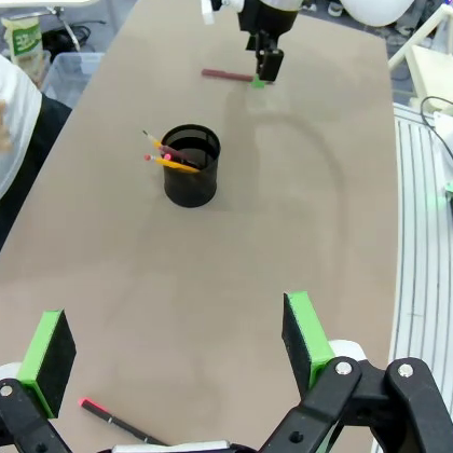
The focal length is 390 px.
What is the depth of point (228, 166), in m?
0.629
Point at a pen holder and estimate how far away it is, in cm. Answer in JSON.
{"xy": [189, 189], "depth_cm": 55.4}
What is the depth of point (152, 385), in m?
0.475
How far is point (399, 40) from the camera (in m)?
2.107
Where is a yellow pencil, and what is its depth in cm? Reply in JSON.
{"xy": [165, 162], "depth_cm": 52.2}
